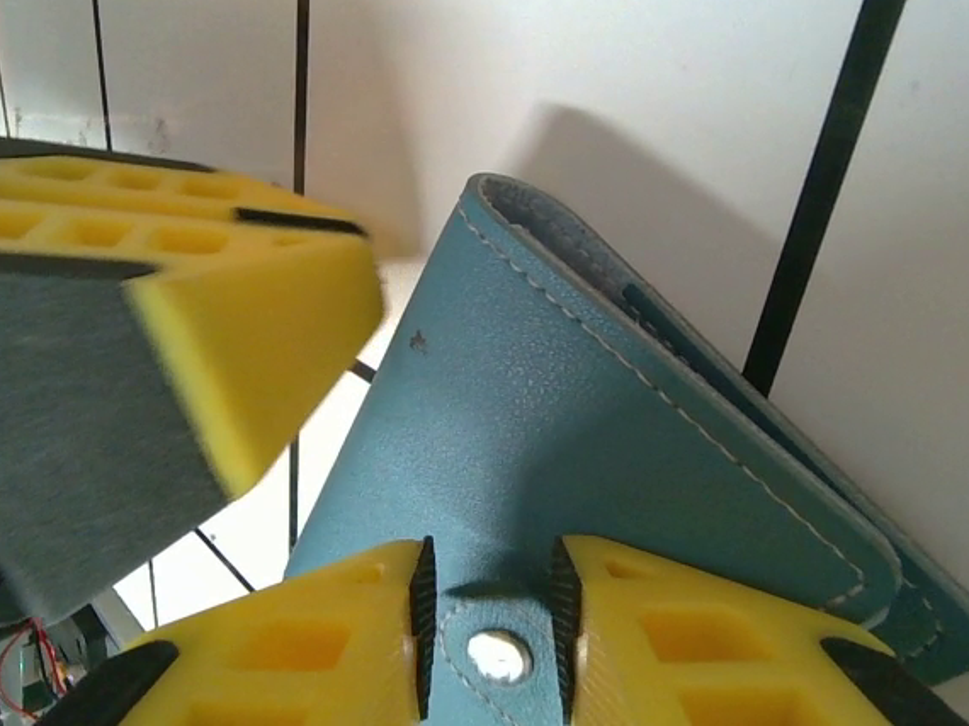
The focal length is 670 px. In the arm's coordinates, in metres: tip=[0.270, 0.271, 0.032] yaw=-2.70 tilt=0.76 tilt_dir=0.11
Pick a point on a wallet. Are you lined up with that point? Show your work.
Wallet: at (546, 402)
Going straight down, the gripper lands at: (502, 568)
Error right in the image ≈ 0.007 m
Error up in the image ≈ 0.025 m
Image right, in the arm's axes = (cos(yaw), sin(yaw)) = (cos(-2.70), sin(-2.70)) = (-0.904, -0.427)
Image up, in the arm's axes = (-sin(yaw), cos(yaw)) = (0.427, -0.904)
Move = error right × image right + error up × image up = 0.007 × (-0.904, -0.427) + 0.025 × (0.427, -0.904) = (0.004, -0.026) m
Goal = tip + move = (0.270, 0.271) + (0.004, -0.026) = (0.274, 0.245) m
Length of the move = √(0.004² + (-0.026)²) = 0.026 m
Lined up (within 0.02 m)? 0.026 ≥ 0.02, so no
